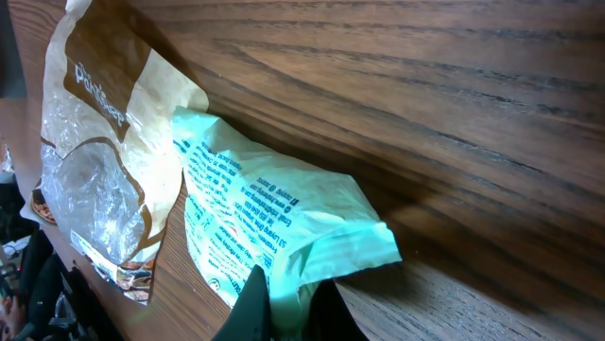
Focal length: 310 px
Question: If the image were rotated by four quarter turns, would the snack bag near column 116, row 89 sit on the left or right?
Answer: left

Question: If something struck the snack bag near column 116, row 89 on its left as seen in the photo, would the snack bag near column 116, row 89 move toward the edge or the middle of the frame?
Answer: the middle

